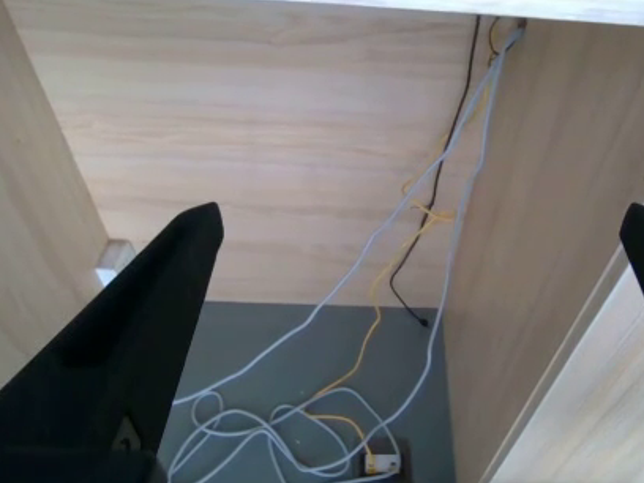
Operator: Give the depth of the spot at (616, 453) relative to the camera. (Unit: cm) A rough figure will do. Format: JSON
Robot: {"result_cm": 70}
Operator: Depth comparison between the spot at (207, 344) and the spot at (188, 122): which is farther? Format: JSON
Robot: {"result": "spot at (207, 344)"}
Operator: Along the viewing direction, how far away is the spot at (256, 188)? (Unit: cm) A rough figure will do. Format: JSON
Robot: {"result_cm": 110}
